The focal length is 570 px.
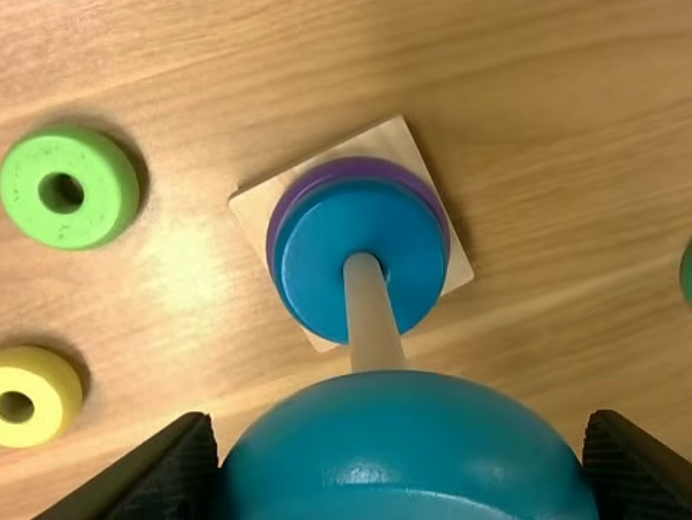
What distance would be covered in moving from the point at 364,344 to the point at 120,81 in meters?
0.172

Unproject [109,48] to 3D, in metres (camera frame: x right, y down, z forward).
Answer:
(-0.098, -0.088, 0.243)

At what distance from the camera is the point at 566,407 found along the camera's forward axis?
31.1cm

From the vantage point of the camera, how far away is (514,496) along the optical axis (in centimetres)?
7.1

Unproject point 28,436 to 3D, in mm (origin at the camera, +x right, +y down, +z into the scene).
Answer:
(-148, 83, 278)

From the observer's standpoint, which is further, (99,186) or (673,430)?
(673,430)

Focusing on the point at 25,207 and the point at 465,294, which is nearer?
the point at 25,207

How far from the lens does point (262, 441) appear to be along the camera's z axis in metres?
0.080

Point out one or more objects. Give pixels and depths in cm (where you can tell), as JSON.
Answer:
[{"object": "purple ring", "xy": [284, 207]}, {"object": "yellow ring", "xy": [52, 383]}, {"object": "dark blue ring", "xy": [326, 262]}, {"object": "peg", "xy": [366, 303], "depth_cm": 17.3}, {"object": "light green ring", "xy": [104, 206]}]

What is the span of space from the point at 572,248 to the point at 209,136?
18.4 centimetres

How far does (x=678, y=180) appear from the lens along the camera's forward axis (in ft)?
0.890

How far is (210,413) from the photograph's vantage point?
0.989ft

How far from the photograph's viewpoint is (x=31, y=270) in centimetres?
27.3

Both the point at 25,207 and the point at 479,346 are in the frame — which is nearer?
the point at 25,207

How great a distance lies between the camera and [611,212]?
27.5cm

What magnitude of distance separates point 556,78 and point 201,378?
0.226 m

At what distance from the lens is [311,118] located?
0.838ft

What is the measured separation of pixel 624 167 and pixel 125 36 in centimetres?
23.5
